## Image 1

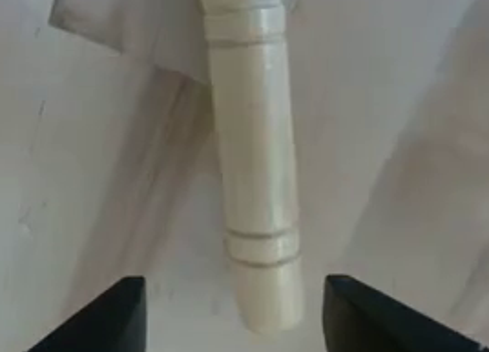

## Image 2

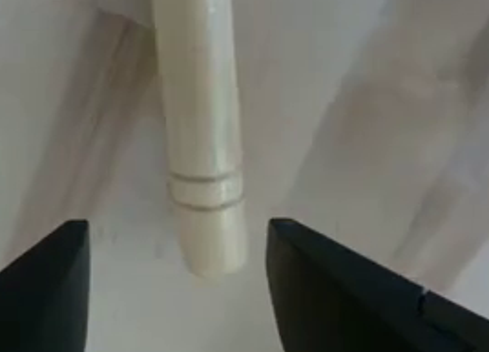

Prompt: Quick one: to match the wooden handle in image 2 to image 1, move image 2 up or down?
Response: down

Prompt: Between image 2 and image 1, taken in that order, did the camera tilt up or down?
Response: up

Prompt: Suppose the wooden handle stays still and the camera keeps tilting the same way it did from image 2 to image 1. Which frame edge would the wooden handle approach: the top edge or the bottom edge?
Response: the bottom edge

